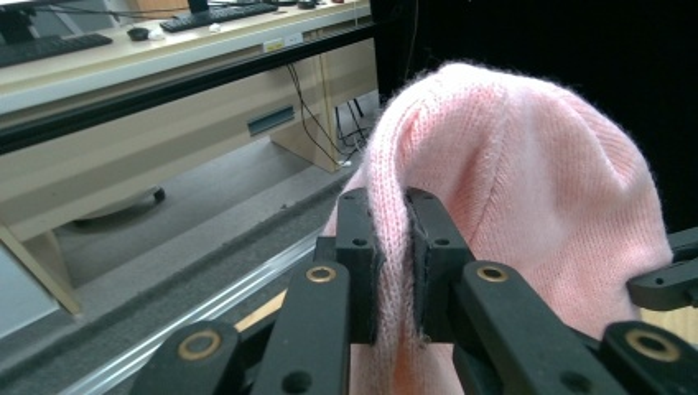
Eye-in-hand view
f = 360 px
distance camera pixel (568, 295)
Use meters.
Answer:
0.171m
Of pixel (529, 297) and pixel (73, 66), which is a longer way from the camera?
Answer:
pixel (73, 66)
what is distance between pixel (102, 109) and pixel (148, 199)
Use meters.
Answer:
1.046m
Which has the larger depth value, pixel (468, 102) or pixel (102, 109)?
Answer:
pixel (102, 109)
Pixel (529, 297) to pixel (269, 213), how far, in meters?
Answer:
1.522m
